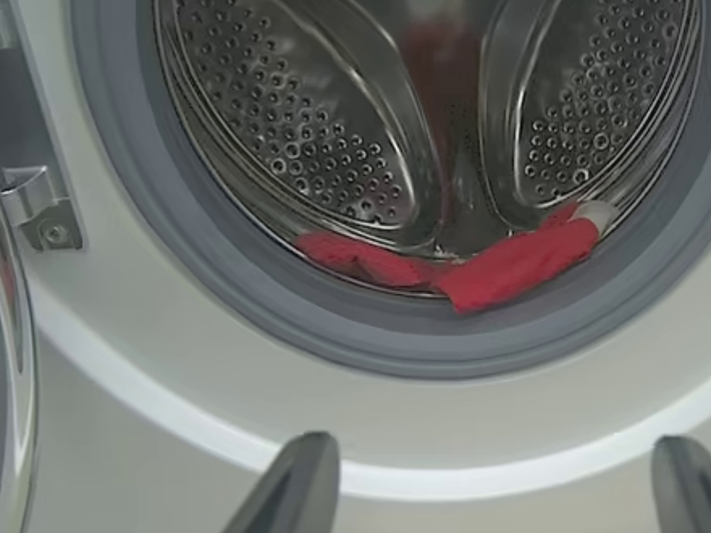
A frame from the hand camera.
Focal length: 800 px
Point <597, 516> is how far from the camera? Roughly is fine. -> 45 cm
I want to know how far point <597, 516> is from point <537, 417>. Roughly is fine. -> 7 cm
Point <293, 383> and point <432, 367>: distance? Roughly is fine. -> 8 cm
